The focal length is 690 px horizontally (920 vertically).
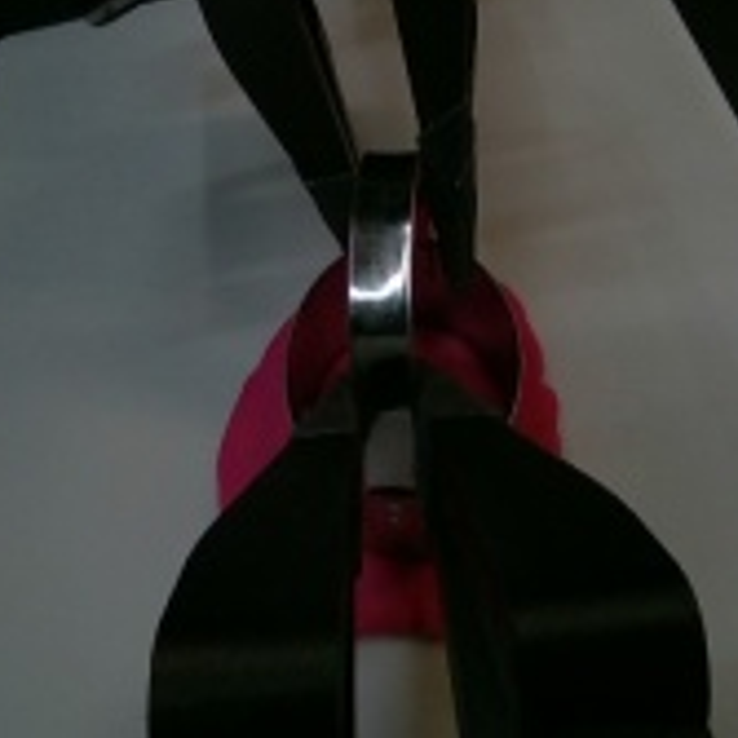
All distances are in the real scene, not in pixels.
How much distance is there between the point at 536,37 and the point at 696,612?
16.6 cm

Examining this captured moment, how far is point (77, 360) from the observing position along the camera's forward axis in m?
0.177

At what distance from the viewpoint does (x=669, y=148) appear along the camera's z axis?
18.8 cm

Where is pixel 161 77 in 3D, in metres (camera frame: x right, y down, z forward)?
(-0.066, -0.069, 0.215)

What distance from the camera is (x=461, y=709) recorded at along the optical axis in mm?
110

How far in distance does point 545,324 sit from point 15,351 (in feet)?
0.449

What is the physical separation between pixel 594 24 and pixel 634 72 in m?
0.019

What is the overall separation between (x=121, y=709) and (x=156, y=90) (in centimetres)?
13.8

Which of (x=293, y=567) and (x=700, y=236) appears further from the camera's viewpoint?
(x=700, y=236)

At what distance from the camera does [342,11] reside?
8.74 inches

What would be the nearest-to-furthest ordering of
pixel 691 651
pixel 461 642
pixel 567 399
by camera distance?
pixel 691 651, pixel 461 642, pixel 567 399

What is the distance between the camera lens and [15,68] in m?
0.223

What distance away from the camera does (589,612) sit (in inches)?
2.94

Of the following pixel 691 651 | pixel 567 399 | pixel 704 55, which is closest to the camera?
pixel 691 651

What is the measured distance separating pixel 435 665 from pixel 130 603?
67 mm

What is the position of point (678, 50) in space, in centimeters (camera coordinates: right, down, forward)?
(9.2, -7.1, 20.1)

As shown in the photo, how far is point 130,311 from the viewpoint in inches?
7.14

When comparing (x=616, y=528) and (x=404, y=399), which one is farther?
(x=404, y=399)

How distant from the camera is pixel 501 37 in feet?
0.691

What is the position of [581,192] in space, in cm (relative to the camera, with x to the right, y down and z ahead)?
(5.7, -3.6, 18.5)

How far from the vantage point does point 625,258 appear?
0.177 metres

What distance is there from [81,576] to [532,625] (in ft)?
0.382

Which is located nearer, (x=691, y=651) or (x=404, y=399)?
(x=691, y=651)
